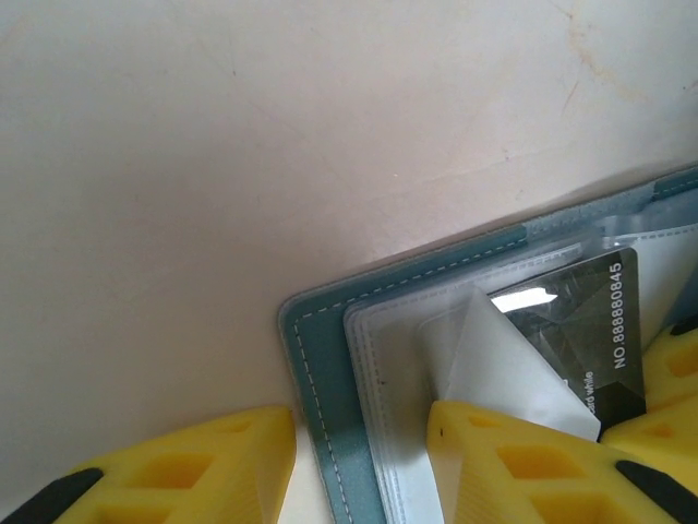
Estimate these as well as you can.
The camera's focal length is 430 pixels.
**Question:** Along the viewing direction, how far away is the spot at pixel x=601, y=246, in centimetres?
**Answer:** The spot at pixel x=601, y=246 sits about 10.2 centimetres away.

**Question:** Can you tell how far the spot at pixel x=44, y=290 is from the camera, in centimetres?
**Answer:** 6.7 centimetres or so.

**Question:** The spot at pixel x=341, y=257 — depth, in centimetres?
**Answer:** About 8.4 centimetres from the camera.

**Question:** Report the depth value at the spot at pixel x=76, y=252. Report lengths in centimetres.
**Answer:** Looks like 6.7 centimetres.

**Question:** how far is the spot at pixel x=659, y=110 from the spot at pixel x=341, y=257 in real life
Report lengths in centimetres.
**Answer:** Around 8.8 centimetres.

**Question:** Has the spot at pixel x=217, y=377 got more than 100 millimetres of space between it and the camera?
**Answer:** No.

